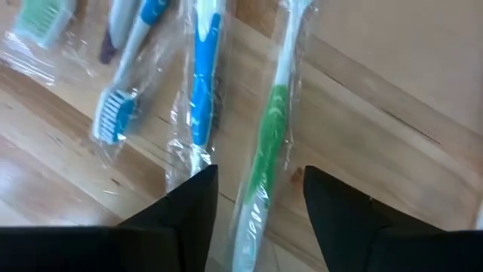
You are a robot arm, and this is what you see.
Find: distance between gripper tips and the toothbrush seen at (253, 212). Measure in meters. Looks like 0.031m.
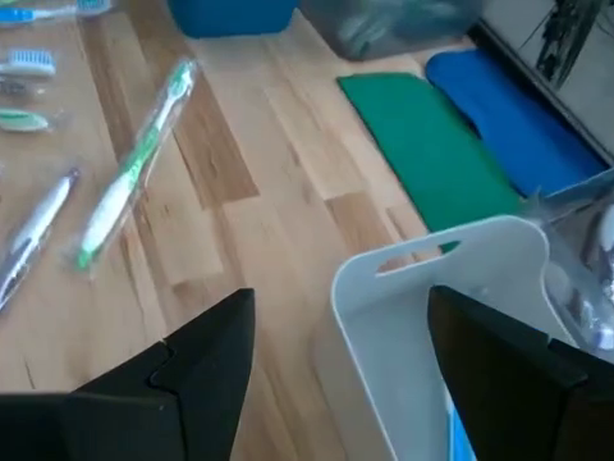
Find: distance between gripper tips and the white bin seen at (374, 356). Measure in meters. Looks like 0.160m.
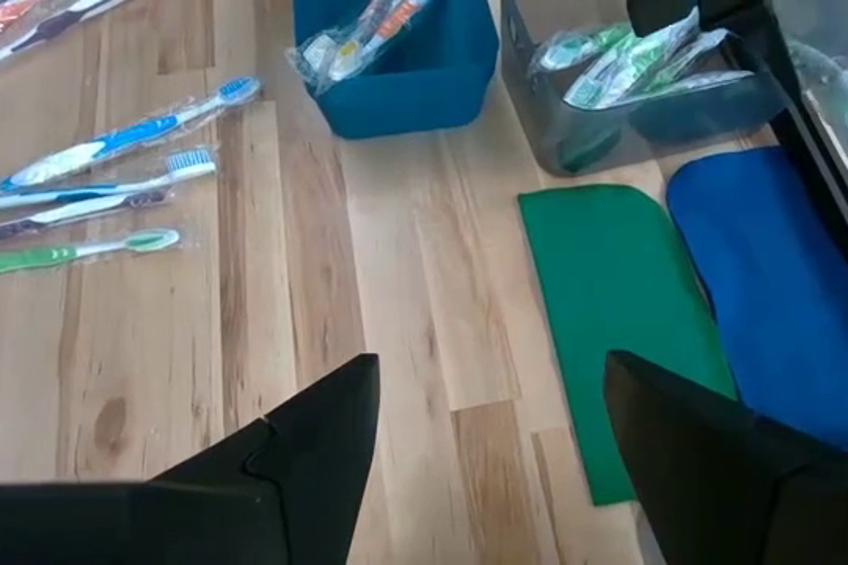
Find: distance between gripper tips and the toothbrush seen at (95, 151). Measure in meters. Looks like 0.371m.
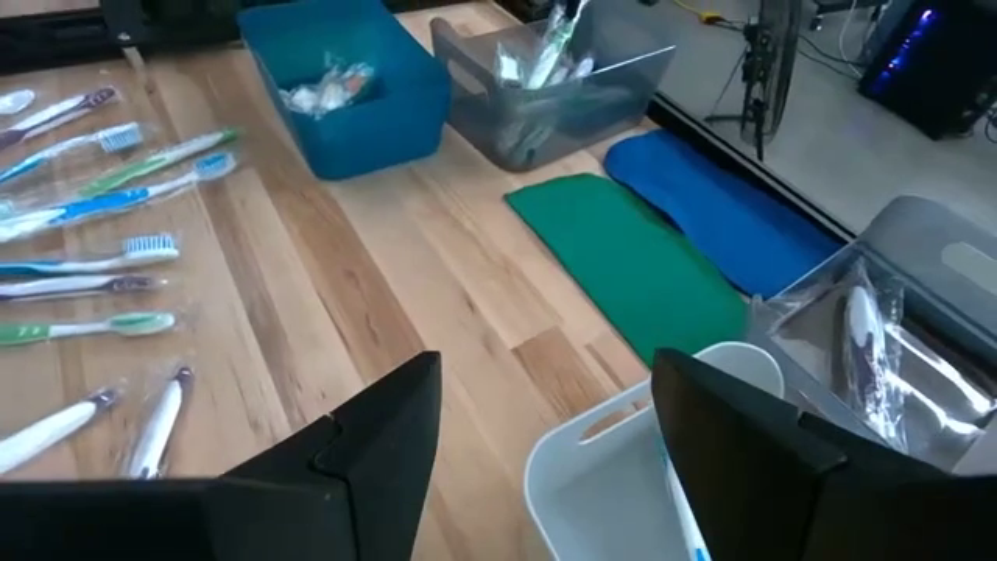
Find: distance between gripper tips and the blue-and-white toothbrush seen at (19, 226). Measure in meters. Looks like 0.400m.
